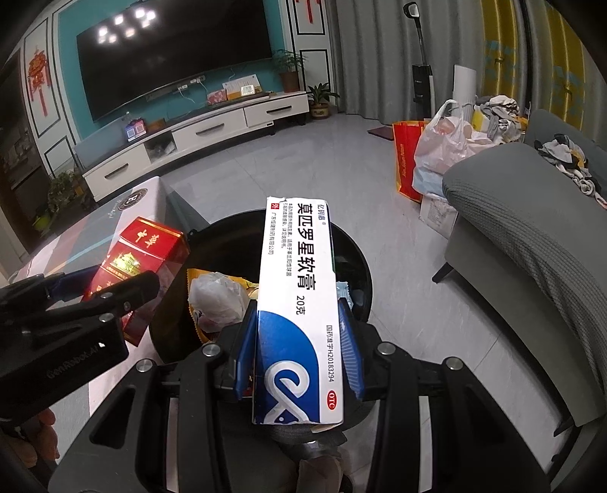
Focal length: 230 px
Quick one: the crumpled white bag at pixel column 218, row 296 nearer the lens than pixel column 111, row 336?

no

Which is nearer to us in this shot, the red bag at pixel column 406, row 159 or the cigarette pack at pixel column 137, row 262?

the cigarette pack

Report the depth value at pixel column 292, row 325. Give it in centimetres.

10.5 centimetres

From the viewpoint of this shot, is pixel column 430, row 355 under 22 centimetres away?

no

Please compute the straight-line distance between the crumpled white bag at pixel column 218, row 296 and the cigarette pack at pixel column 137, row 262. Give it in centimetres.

9.7 centimetres

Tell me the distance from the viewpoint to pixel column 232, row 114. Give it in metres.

1.590 metres

